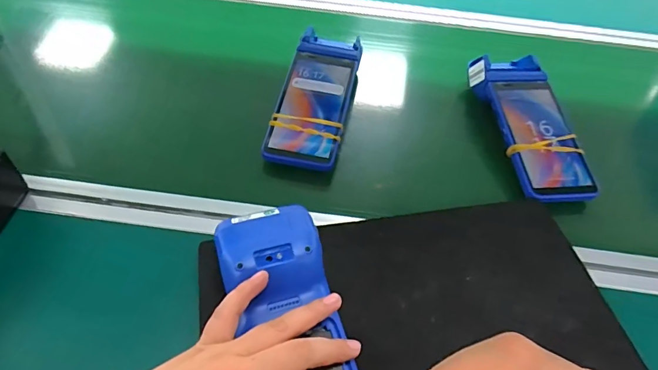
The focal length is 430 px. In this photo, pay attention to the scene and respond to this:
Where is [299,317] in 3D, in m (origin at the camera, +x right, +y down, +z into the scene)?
(-0.021, 0.095, 0.307)

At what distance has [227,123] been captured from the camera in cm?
179.9

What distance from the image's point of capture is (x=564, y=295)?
1.240ft

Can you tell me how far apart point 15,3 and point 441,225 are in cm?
98.5

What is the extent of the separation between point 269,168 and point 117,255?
0.178 m

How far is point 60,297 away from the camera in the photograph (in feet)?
1.192

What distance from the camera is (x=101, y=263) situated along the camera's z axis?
38.8 cm

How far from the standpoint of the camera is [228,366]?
277mm

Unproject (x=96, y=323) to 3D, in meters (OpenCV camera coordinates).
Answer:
(-0.198, 0.119, 0.365)

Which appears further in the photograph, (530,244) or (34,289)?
(530,244)

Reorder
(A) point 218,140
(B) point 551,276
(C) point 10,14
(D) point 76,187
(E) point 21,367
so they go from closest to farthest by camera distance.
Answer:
(E) point 21,367, (B) point 551,276, (D) point 76,187, (C) point 10,14, (A) point 218,140

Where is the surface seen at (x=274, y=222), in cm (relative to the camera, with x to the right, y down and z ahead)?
(-4.5, 3.0, 34.9)

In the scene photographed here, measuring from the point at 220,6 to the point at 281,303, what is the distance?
4.800 ft

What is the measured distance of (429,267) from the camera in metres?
0.386

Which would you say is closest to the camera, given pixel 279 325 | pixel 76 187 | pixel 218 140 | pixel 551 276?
pixel 279 325

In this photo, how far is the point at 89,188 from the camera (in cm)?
47.1

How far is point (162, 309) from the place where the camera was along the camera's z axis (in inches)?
15.18

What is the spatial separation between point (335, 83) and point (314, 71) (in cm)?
3.5

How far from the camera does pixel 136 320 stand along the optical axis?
0.376 m

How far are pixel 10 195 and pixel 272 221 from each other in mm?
258

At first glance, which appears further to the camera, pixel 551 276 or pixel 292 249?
pixel 551 276

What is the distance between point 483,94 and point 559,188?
0.487 ft

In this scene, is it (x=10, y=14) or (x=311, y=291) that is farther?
(x=10, y=14)
